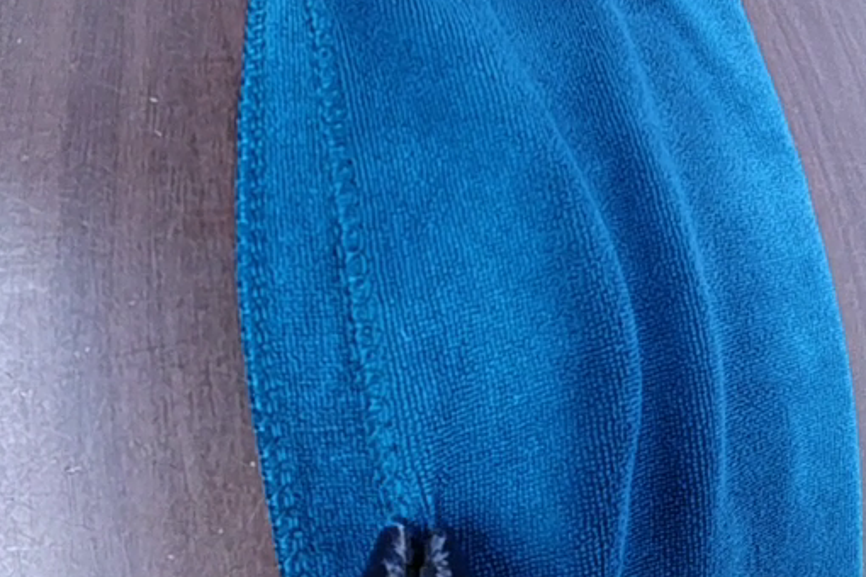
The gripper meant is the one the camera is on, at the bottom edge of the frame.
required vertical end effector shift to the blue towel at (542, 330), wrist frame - Up: 2.8cm
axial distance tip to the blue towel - 3.0cm
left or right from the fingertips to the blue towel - Right
